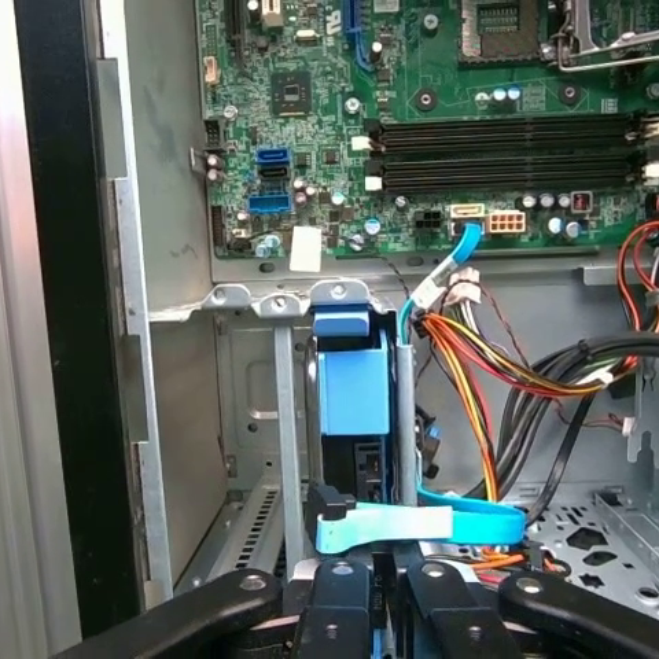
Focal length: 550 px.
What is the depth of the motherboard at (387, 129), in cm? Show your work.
Real size ≈ 23.4 cm
Endpoints: (206, 129), (656, 129)
Size in pixels = 656 − 206 = 450 px
Distance = focal length × real size ÷ size in pixels = 550 × 23.4 ÷ 450 = 28.6 cm
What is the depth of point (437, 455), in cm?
32.9
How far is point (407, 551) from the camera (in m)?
0.148
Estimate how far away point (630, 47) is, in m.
0.271
